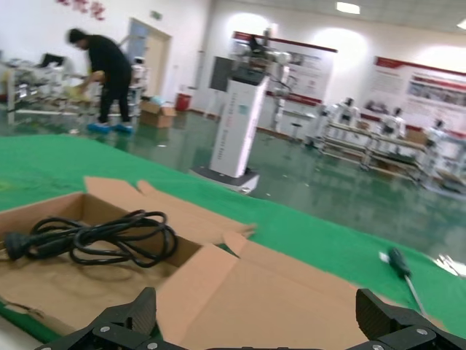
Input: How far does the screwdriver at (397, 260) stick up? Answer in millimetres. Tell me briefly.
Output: It's 24 mm tall.
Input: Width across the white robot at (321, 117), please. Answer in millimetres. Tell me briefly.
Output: I'd estimate 383 mm.
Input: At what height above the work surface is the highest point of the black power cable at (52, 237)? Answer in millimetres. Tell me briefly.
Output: Its top is 73 mm up.
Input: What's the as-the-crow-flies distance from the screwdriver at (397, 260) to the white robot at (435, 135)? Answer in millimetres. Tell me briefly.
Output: roughly 6455 mm
